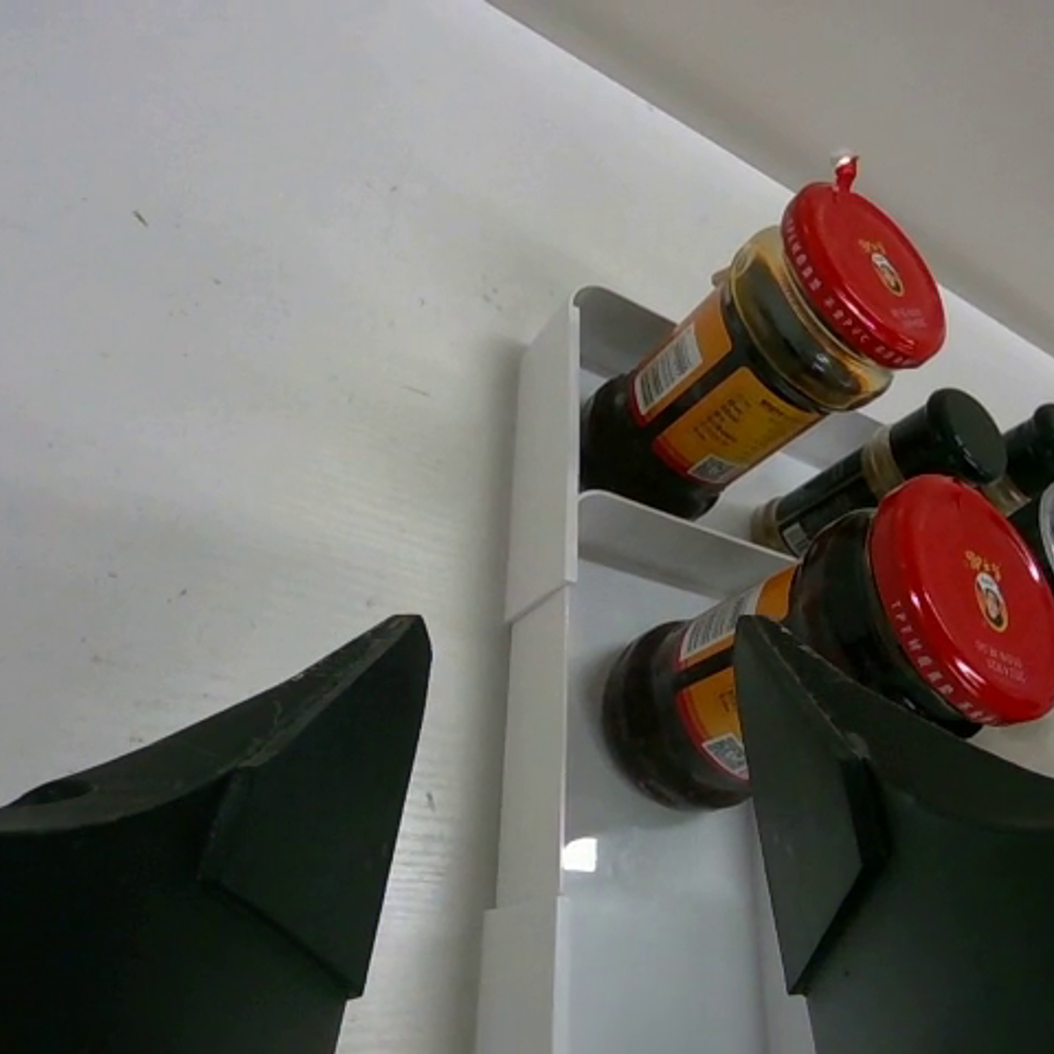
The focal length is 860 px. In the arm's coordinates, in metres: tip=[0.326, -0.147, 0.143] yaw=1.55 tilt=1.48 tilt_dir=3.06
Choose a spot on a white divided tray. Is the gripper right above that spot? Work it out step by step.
White divided tray: pixel (629, 927)
Where the gripper would land: (329, 805)
Offset right in the picture ≈ 0.101 m
Offset up in the picture ≈ -0.024 m
Picture right, in the arm's axes = (cos(yaw), sin(yaw)) = (cos(1.55), sin(1.55)) = (0.021, 1.000)
Picture up, in the arm's axes = (-sin(yaw), cos(yaw)) = (-1.000, 0.021)
Move = offset right × picture right + offset up × picture up = 0.101 × (0.021, 1.000) + (-0.024) × (-1.000, 0.021) = (0.026, 0.100) m
Target = tip + move = (0.326, -0.147) + (0.026, 0.100) = (0.352, -0.047) m
Length of the move = √(0.026² + 0.100²) = 0.103 m
Lined up (within 0.02 m)? 0.103 ≥ 0.02, so no
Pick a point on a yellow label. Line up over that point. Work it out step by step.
Yellow label: pixel (741, 422)
Where the gripper would land: (329, 805)
Offset right in the picture ≈ 0.090 m
Offset up in the picture ≈ 0.123 m
Picture right, in the arm's axes = (cos(yaw), sin(yaw)) = (cos(1.55), sin(1.55)) = (0.021, 1.000)
Picture up, in the arm's axes = (-sin(yaw), cos(yaw)) = (-1.000, 0.021)
Move = offset right × picture right + offset up × picture up = 0.090 × (0.021, 1.000) + 0.123 × (-1.000, 0.021) = (-0.121, 0.093) m
Target = tip + move = (0.326, -0.147) + (-0.121, 0.093) = (0.205, -0.054) m
Length of the move = √((-0.121)² + 0.093²) = 0.153 m
Already lined up (within 0.02 m)? 0.153 ≥ 0.02, so no
